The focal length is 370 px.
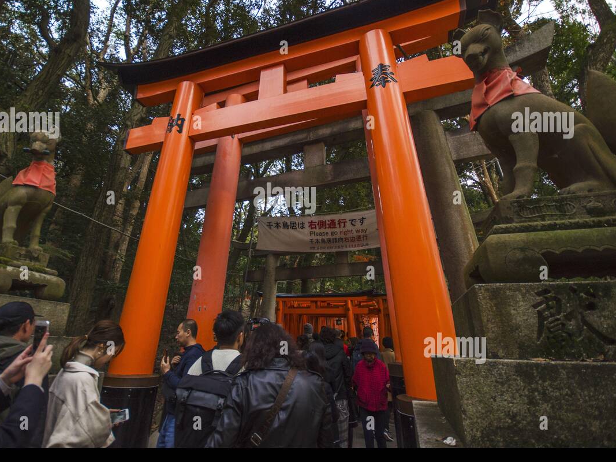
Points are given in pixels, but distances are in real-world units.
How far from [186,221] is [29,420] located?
11.6 meters

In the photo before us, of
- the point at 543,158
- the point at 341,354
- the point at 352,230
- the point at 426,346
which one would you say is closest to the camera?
the point at 543,158

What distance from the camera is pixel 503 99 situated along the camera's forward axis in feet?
8.03

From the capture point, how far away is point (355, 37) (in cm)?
549

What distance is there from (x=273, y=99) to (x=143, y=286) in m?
3.27

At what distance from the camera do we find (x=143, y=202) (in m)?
10.9

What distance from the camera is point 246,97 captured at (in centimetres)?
684

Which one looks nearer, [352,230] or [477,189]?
[352,230]

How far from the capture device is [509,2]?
918cm

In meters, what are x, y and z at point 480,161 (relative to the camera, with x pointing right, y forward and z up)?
(4.36, 9.58, 1.76)

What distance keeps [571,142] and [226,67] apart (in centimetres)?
549

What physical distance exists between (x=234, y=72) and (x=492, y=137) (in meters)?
4.88

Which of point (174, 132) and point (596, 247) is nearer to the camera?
point (596, 247)

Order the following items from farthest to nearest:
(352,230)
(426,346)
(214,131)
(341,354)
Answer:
(352,230) → (214,131) → (341,354) → (426,346)

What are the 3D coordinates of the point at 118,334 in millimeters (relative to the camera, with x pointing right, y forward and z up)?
(-1122, 2097, -610)

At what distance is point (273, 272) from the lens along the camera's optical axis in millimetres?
8894

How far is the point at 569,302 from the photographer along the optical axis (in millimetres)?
1858

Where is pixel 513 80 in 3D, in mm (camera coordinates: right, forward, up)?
(1359, 2511, 1002)

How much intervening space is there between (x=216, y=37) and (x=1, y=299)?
9270mm

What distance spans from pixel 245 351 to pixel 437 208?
4512mm

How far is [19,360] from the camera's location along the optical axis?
1.64 meters

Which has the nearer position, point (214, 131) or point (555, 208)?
point (555, 208)

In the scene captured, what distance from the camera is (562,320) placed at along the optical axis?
6.00 ft
